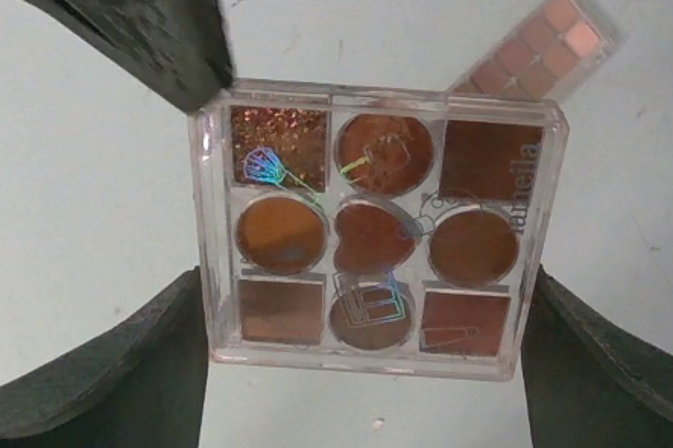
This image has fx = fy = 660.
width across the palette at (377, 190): 6.9 cm
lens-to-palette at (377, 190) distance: 12.8 cm
